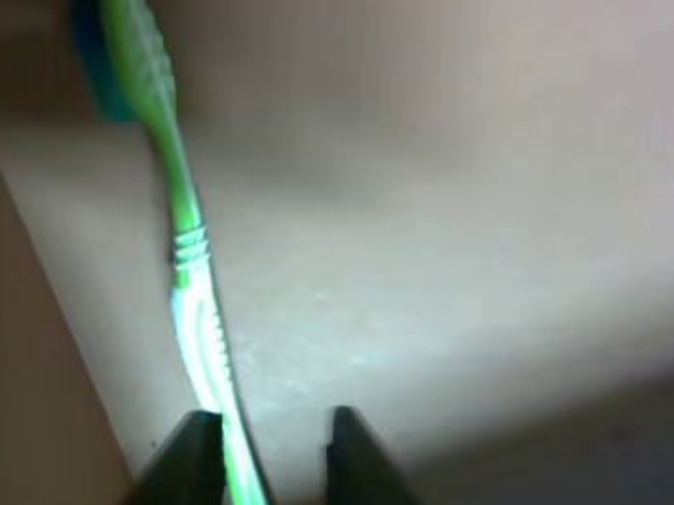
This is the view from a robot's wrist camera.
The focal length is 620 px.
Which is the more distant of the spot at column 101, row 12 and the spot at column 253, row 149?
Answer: spot at column 253, row 149
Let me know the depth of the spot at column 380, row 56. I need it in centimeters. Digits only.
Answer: 15.1
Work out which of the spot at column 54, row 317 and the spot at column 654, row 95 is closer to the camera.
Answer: spot at column 54, row 317
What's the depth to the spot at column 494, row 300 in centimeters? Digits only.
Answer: 17.5
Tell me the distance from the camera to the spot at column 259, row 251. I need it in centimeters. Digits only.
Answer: 15.7
